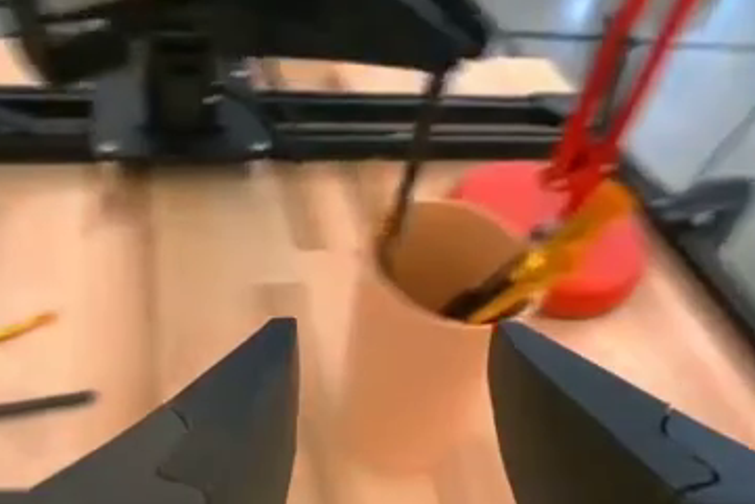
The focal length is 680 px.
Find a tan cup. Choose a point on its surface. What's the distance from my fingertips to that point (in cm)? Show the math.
Where the fingertips would meet: at (408, 376), depth ≈ 10.9 cm
Tan cup: at (415, 390), depth ≈ 29.6 cm
Forward = object depth - fingertip depth = 29.6 - 10.9 = 18.7 cm
Right of the fingertips ≈ 2.1 cm
Down from the fingertips ≈ 3.8 cm
Distance = √(forward² + right² + down²) = √(18.7² + 2.1² + 3.8²) = 19.2 cm
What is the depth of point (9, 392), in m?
0.35
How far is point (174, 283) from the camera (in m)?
0.42
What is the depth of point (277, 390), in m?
0.08
